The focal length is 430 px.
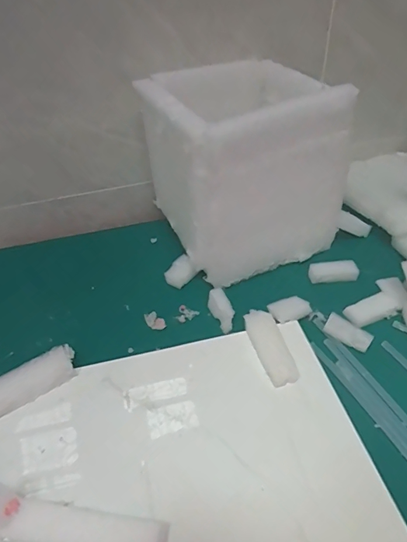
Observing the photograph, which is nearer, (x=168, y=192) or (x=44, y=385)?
(x=44, y=385)

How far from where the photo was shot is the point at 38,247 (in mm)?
688

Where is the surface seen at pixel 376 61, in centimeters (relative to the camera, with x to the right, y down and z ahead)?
(28.3, -34.2, 69.6)

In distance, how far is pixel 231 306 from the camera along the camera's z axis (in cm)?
54.2

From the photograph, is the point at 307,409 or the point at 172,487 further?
the point at 307,409

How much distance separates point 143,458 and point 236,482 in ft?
0.304

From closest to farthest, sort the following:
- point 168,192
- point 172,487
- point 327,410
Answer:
point 172,487 < point 327,410 < point 168,192

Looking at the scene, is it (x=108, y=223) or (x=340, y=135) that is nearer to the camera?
(x=340, y=135)

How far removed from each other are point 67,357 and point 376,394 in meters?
0.349

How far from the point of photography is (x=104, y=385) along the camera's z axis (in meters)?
0.474

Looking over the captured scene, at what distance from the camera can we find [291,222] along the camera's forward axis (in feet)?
1.867

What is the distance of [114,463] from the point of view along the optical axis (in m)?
0.411

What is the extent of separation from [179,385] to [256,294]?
0.556 feet

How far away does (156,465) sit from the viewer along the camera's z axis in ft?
1.347

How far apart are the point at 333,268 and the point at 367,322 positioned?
0.091 metres

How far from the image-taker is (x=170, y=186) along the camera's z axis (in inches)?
23.02

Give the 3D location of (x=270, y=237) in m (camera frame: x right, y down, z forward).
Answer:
(0.090, -0.045, 0.573)

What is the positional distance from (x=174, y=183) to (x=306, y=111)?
0.190 m

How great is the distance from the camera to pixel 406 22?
0.660 metres

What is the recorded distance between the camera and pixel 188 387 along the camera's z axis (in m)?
0.473

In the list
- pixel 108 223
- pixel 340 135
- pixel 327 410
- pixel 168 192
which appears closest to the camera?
pixel 327 410

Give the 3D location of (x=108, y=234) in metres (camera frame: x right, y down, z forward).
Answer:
(-0.157, -0.061, 0.703)

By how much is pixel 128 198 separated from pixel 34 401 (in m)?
0.369
